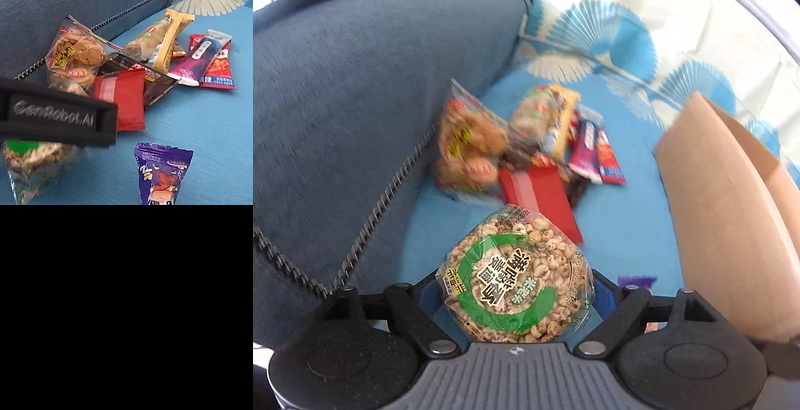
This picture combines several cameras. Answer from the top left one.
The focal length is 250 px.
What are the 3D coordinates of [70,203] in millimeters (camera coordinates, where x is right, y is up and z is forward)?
(-47, -79, 184)

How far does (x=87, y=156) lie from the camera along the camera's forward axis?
0.719 ft

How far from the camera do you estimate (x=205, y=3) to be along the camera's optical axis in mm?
502

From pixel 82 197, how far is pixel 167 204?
96 mm

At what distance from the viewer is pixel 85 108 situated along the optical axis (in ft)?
0.316

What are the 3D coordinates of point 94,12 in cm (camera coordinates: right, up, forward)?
(-4.9, 13.4, 34.7)

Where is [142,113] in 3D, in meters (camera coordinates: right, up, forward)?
(0.014, -0.010, 0.227)

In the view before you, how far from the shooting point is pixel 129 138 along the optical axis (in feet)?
0.758

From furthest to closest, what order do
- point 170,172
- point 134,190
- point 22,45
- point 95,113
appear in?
point 22,45 → point 134,190 → point 170,172 → point 95,113

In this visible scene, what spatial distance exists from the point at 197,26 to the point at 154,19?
85mm

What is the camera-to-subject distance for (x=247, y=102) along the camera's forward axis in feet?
0.873

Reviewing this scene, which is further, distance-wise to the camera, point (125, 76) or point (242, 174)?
point (125, 76)

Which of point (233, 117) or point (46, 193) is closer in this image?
point (46, 193)

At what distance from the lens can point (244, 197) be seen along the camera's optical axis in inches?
6.86

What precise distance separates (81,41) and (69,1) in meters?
0.068

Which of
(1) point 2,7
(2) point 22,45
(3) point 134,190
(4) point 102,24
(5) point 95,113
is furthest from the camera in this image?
(4) point 102,24

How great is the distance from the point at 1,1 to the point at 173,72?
0.209m

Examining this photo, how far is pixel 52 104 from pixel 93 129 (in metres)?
0.021

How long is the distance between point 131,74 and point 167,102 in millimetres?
50

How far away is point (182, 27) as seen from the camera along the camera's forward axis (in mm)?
317

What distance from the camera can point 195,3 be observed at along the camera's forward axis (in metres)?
0.502

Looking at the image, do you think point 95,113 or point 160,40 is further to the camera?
point 160,40

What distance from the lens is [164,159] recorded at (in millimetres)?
125
